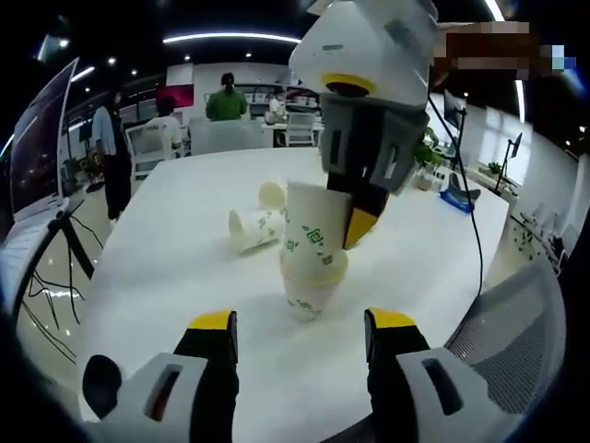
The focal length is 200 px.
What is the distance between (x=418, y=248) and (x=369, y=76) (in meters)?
0.408

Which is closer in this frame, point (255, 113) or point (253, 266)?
point (253, 266)

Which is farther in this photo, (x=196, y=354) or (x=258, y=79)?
(x=258, y=79)

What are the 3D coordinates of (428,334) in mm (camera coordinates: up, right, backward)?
(-162, 185, -201)

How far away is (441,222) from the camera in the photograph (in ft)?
1.607

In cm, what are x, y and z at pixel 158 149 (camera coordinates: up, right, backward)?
(64.9, -126.7, -132.5)

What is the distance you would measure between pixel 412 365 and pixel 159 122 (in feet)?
6.285

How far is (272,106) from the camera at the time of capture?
3.458 metres

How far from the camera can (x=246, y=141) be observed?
3.470ft

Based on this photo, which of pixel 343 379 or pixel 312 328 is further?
pixel 312 328

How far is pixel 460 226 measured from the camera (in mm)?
481

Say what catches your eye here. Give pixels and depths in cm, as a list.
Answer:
- white counter (184, 239): 34.8 cm
- cup (312, 235): 16.1 cm

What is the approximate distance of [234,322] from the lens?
97 mm

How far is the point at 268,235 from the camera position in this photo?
33.1 cm

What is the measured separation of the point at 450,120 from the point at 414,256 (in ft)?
6.857

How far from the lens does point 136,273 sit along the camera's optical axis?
9.82 inches

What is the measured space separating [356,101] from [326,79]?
52mm

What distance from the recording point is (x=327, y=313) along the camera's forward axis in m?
0.242
